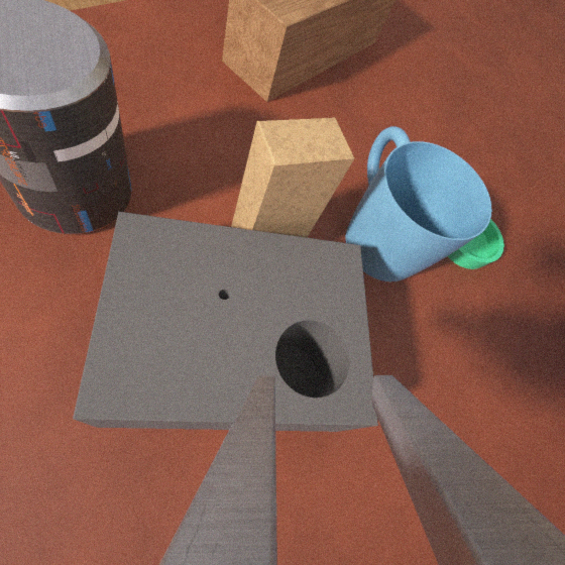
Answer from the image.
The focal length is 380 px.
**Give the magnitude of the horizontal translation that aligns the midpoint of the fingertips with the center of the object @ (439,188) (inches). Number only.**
7.1

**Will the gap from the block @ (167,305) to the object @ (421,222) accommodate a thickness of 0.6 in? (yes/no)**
Yes.

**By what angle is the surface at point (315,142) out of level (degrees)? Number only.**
0

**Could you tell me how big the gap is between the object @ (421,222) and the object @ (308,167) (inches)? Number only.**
1.5

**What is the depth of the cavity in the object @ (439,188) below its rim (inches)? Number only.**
3.0

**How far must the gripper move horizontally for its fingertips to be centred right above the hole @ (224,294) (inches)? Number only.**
2.6

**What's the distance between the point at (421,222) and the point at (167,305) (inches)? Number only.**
8.8

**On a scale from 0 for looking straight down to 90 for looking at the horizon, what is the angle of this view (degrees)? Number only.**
28

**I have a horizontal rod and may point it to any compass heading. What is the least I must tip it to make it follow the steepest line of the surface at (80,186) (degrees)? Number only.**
90

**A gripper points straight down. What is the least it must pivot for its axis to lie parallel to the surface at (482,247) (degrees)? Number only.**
90

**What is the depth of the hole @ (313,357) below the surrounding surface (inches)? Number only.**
2.1

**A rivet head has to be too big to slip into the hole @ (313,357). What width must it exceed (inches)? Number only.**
1.6

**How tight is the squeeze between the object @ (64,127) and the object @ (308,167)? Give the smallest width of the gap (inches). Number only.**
2.9

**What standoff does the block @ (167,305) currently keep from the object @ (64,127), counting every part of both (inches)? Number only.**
1.1

